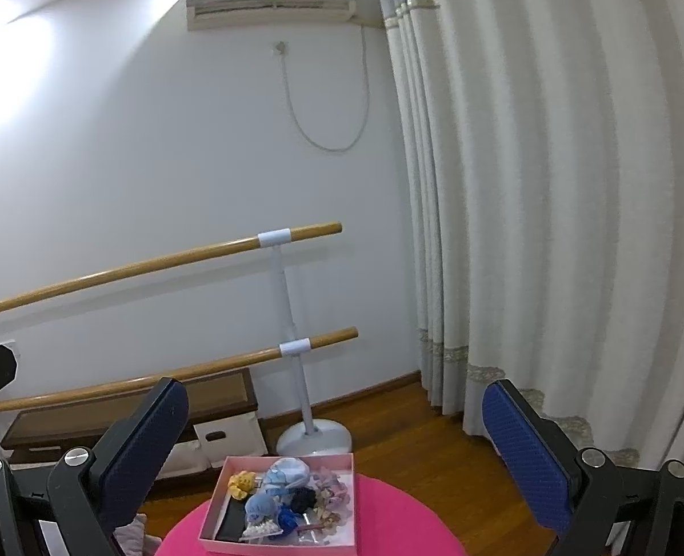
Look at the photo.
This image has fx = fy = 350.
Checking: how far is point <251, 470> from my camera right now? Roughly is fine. The distance from the camera to point <251, 470> is 0.69 m.
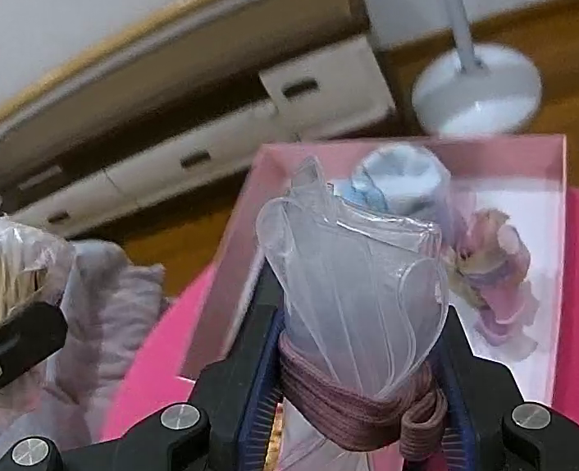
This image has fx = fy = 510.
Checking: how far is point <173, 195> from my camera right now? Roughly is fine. The distance from the camera to point <173, 195> is 1.58 m.
